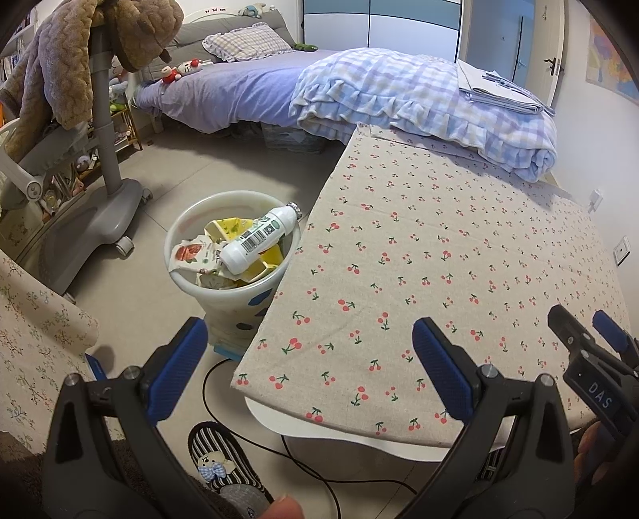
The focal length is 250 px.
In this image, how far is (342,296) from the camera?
0.24 meters

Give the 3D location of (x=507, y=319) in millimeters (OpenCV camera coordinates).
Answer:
(235, 81, 214)

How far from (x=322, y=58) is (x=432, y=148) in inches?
47.76

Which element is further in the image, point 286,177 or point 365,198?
point 286,177

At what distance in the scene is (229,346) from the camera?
1.294ft

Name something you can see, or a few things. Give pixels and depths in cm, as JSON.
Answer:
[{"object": "white bottle", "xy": [260, 240], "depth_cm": 28.2}, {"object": "white bin", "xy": [188, 224], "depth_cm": 33.4}, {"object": "table", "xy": [459, 248], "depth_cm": 28.6}]

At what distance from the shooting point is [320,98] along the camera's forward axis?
20.78 inches

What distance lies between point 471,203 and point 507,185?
0.597ft

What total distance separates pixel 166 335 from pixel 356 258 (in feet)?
1.68

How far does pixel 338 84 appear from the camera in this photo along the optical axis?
484 millimetres

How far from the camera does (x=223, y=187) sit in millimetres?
885

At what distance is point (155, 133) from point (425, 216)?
1869 millimetres

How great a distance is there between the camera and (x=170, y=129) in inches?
55.07

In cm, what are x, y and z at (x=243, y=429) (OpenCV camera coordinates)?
(-13.3, 35.8, 38.5)

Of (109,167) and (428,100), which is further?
(109,167)

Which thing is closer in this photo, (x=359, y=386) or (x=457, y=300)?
(x=359, y=386)

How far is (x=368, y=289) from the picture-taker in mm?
248

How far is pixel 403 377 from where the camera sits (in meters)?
0.19
